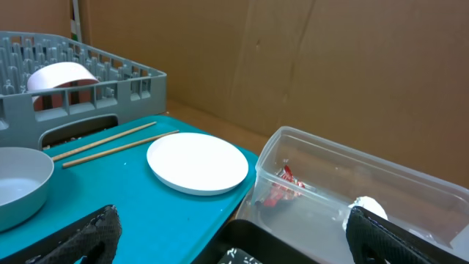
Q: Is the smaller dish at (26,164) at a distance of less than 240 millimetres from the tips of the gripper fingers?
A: no
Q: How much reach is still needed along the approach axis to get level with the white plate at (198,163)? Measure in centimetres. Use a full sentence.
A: Moving straight along its axis, the tool tip reaches the level of the white plate at (198,163) after 31.1 centimetres.
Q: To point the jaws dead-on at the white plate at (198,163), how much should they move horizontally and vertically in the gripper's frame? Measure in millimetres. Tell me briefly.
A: Move 66 millimetres to the left and 172 millimetres down.
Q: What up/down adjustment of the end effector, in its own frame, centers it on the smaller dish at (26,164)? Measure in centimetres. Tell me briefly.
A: Move 10.3 centimetres down.
